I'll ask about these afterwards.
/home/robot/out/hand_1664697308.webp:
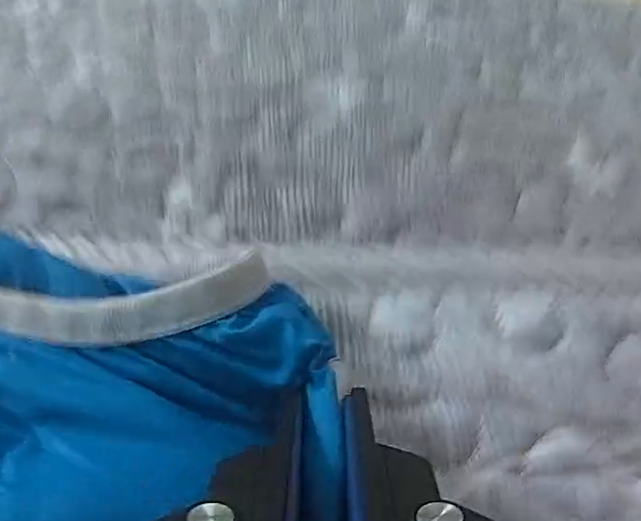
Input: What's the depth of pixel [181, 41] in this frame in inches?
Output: 7.3
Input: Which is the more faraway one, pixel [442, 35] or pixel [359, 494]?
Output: pixel [442, 35]
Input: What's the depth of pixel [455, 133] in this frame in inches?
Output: 6.6
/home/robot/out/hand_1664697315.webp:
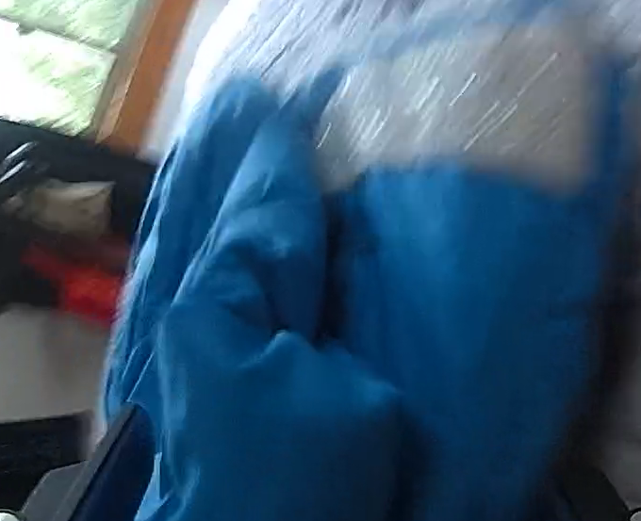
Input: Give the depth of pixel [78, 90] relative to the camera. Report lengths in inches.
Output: 74.3
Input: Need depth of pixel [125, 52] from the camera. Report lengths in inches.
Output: 76.2
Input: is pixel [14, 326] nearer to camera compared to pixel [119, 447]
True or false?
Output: False
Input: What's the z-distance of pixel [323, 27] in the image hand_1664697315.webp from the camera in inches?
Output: 16.3
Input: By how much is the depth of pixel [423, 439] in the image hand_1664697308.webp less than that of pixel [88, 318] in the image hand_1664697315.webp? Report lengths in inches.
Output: 60.2
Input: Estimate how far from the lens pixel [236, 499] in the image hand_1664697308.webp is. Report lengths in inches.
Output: 3.2
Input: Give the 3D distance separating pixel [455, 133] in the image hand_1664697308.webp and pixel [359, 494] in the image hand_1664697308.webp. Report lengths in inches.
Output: 4.5
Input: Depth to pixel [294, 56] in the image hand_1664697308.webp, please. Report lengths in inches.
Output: 7.2
